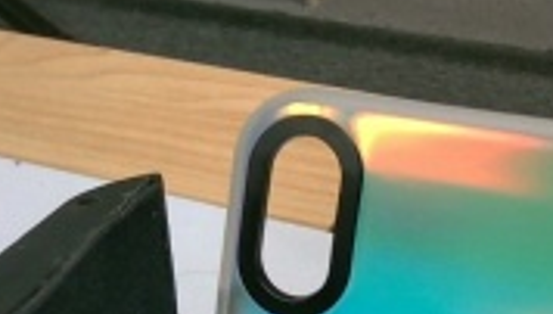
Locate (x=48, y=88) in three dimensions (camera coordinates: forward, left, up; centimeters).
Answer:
(35.9, 10.9, 3.4)

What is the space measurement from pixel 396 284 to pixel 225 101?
238 mm

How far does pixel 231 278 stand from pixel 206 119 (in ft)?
0.706

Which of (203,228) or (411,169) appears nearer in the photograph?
(411,169)

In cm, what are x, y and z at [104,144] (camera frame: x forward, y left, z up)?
(32.2, 7.5, 0.5)

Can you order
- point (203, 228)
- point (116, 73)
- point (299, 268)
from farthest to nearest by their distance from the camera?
1. point (116, 73)
2. point (203, 228)
3. point (299, 268)

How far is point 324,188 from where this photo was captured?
0.262 meters

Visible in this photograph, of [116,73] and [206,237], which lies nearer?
[206,237]

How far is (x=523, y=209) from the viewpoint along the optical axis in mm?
95

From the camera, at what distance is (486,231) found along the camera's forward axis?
0.097 m

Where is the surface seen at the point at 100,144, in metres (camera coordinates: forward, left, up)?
(0.323, 0.076, 0.005)

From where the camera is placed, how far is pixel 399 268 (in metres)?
0.102

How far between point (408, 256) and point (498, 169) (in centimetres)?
1.9

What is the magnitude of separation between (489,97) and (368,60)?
0.847 ft

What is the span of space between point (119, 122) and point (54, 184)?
0.060 metres

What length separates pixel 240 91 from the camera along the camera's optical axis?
33.5 centimetres

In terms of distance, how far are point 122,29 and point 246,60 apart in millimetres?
309

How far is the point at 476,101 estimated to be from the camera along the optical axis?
121.3 centimetres

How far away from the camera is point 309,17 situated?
1470 millimetres

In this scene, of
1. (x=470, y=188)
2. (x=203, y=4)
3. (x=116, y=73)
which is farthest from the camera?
(x=203, y=4)

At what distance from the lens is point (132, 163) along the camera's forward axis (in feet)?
1.020

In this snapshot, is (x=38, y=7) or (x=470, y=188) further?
(x=38, y=7)

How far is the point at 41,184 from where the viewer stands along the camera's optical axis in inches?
11.01
